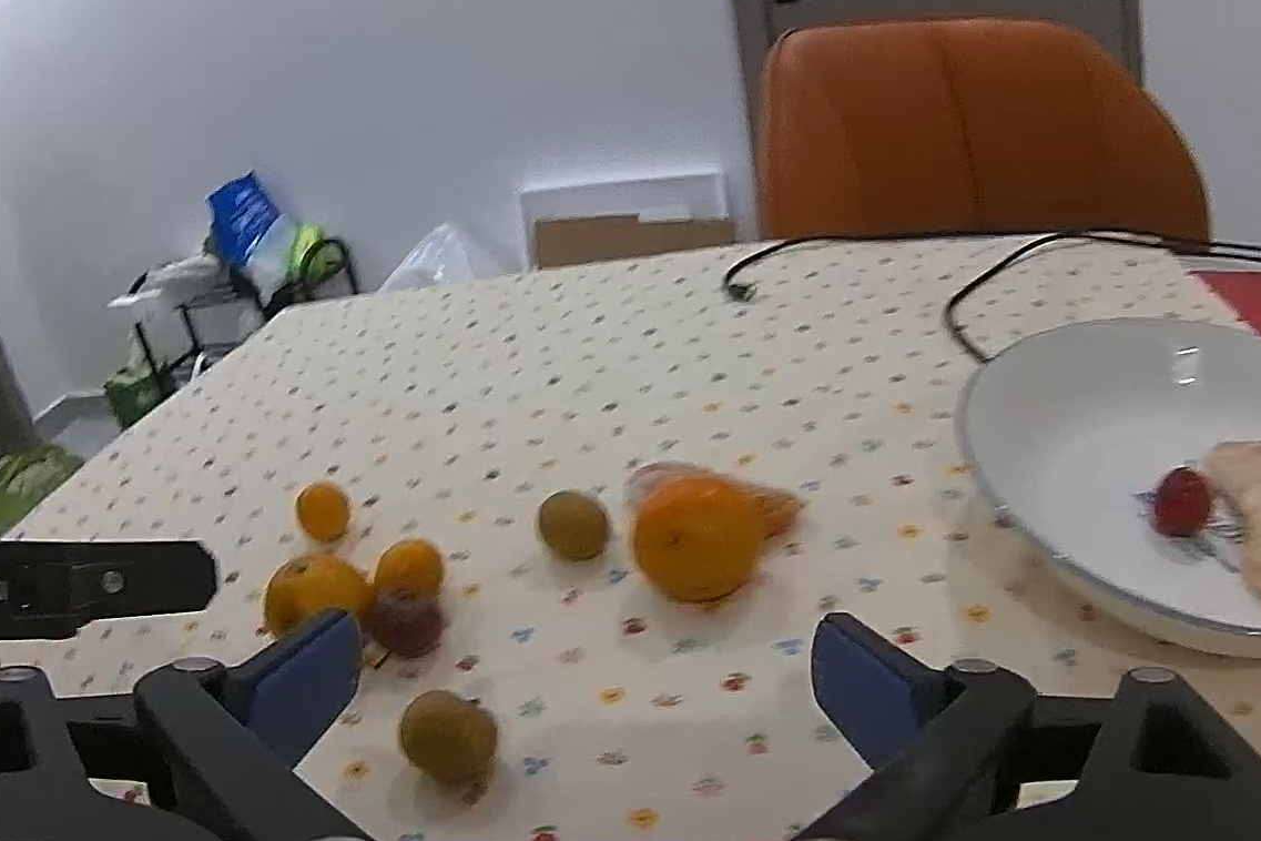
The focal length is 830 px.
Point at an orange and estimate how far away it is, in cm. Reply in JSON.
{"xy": [699, 528], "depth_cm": 25.9}
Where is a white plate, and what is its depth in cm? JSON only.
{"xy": [1080, 417], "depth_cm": 29.9}
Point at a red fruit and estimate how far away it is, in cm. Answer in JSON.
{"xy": [1185, 497], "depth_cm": 23.3}
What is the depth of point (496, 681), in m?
0.255
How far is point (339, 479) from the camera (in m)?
0.392
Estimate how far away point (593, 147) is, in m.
1.747
